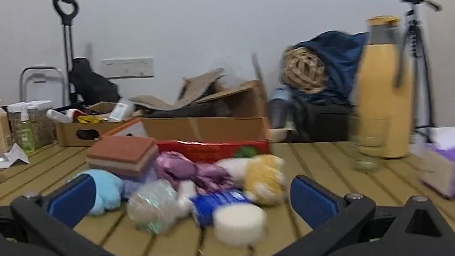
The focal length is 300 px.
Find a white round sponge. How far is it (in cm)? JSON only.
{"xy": [239, 223], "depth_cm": 32.3}
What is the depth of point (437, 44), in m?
1.154
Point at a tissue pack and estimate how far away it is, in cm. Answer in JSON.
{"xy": [443, 165], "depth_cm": 34.6}
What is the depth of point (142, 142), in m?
0.476
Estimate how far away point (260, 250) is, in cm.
30.6
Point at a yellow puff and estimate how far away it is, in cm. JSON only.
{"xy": [264, 182], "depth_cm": 41.0}
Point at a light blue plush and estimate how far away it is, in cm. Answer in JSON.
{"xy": [109, 185], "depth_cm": 42.1}
